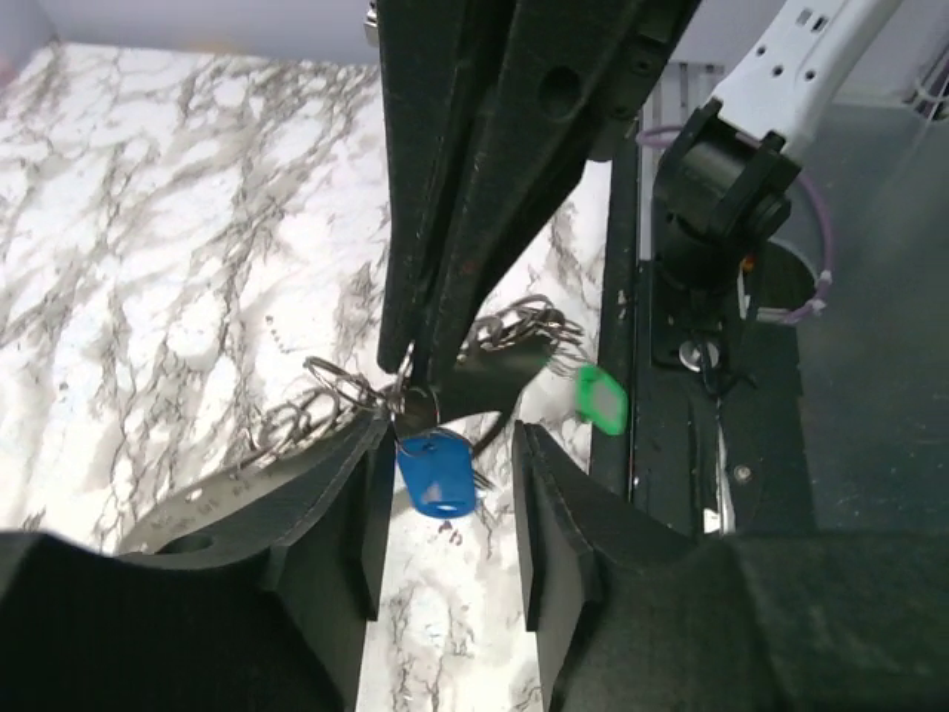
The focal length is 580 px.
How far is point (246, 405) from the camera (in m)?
0.446
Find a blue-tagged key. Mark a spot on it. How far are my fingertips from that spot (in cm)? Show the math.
Where the fingertips would meet: at (453, 437), depth ≈ 14.9 cm
Blue-tagged key: at (436, 466), depth ≈ 16.6 cm
Forward = object depth − fingertip depth = 16.6 − 14.9 = 1.7 cm
Right of the fingertips ≈ -0.5 cm
Down from the fingertips ≈ 1.1 cm
Straight-line distance = √(forward² + right² + down²) = √(1.7² + (-0.5)² + 1.1²) = 2.1 cm
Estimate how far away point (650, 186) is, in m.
0.563
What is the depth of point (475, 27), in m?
0.102
